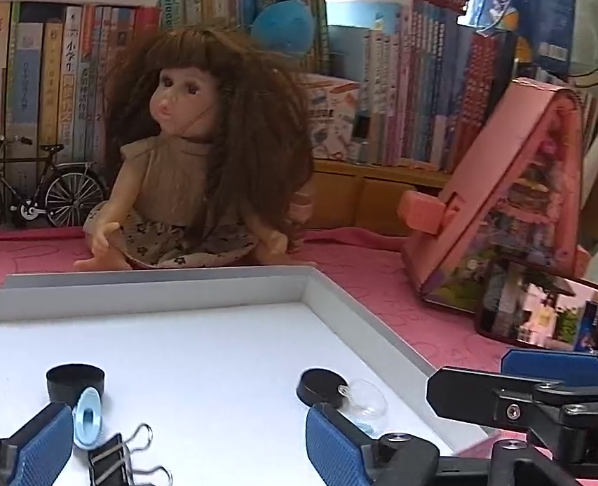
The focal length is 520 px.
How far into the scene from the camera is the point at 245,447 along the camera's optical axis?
270 mm

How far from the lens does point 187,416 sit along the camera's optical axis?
281 millimetres

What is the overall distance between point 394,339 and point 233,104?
0.731 feet

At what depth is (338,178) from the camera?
0.618 m

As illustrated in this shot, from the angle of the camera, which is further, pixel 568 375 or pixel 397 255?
pixel 397 255

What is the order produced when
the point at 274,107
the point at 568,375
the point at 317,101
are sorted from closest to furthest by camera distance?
the point at 568,375 < the point at 274,107 < the point at 317,101

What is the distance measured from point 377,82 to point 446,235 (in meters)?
0.223

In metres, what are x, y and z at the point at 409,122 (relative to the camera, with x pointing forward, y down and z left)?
(0.686, -0.162, -0.153)

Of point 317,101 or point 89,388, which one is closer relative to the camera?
point 89,388

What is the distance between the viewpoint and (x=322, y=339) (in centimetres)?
40.1

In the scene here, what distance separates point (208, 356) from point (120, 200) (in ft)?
0.571

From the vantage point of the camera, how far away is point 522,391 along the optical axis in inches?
6.21

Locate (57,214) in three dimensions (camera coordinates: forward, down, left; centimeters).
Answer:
(47.2, -3.1, 23.4)

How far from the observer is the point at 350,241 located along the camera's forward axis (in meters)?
0.628

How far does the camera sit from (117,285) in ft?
1.172

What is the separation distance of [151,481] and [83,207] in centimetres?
33.1

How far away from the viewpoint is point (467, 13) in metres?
0.696

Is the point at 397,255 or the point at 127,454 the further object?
the point at 397,255

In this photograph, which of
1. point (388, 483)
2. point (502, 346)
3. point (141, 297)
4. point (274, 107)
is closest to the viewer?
point (388, 483)

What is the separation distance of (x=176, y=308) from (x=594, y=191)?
70.7 cm

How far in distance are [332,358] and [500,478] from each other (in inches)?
11.88

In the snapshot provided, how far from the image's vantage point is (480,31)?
2.314 feet

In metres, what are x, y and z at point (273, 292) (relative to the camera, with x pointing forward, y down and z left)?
(0.433, 0.041, 0.021)
